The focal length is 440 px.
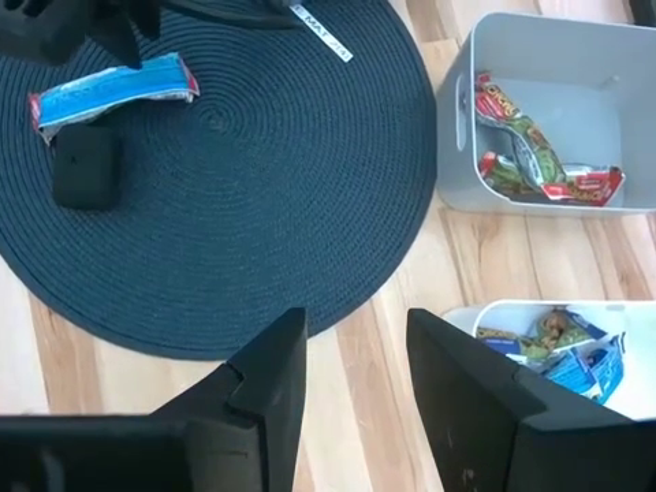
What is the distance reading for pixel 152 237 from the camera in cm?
34.2

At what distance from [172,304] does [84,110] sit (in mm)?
160

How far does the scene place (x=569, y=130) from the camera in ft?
1.339

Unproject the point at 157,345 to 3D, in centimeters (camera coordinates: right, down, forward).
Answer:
(-13.1, 7.6, 33.3)

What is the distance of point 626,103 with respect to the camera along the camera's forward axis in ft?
1.335

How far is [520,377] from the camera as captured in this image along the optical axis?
0.069m

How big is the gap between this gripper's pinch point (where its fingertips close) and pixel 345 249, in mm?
256

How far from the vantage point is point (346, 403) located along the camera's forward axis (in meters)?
0.352

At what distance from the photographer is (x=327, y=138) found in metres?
0.374

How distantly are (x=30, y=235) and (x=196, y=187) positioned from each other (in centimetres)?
12.9

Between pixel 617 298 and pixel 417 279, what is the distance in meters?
0.187

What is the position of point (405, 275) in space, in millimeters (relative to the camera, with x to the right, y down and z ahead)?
(64, 25, 372)

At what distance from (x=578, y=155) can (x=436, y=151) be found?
0.134m

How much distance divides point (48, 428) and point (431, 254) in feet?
1.185

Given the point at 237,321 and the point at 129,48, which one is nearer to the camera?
the point at 129,48

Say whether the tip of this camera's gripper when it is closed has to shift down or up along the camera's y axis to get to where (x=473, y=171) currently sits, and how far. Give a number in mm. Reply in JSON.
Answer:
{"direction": "up", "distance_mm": 71}

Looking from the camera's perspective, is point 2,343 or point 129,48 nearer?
point 129,48

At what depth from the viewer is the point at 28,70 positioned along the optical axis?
0.341 metres

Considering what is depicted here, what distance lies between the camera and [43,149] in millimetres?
336

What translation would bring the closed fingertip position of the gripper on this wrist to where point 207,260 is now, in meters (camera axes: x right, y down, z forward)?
(-0.103, -0.008, 0.237)

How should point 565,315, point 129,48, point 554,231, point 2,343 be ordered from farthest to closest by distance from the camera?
point 554,231 → point 565,315 → point 2,343 → point 129,48

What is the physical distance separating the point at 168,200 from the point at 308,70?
0.529 ft

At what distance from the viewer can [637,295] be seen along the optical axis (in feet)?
1.329

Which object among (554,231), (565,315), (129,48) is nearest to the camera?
(129,48)

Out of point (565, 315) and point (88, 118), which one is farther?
point (565, 315)

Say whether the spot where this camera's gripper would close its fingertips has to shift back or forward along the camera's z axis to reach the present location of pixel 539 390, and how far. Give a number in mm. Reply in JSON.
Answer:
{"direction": "back", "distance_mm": 44}

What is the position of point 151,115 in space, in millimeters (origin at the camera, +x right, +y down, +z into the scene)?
(-144, -106, 353)
